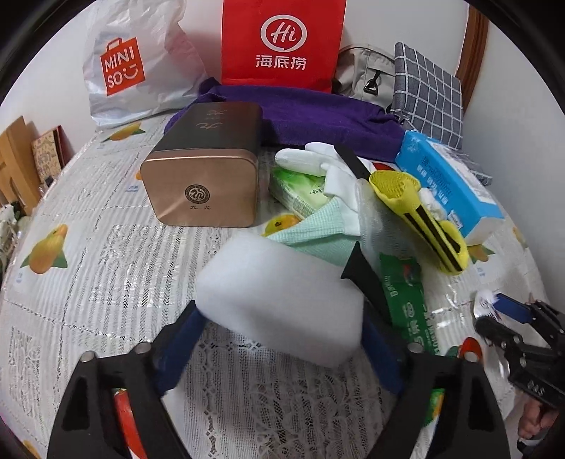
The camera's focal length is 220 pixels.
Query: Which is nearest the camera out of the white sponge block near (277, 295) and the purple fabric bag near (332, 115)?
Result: the white sponge block
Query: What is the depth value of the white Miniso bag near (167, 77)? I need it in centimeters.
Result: 24.2 cm
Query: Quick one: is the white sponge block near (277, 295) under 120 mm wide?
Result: yes
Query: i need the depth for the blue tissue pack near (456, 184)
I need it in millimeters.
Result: 165 mm
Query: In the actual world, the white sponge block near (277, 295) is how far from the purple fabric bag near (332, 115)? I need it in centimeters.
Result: 37.3 cm
